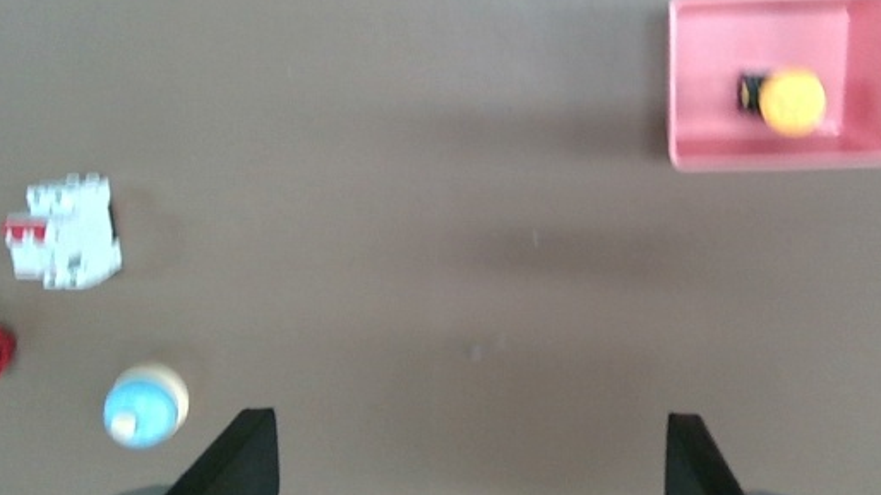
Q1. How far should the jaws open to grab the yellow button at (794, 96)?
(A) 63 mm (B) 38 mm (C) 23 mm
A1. (B)

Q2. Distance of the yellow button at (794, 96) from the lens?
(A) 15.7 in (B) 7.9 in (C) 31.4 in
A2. (A)

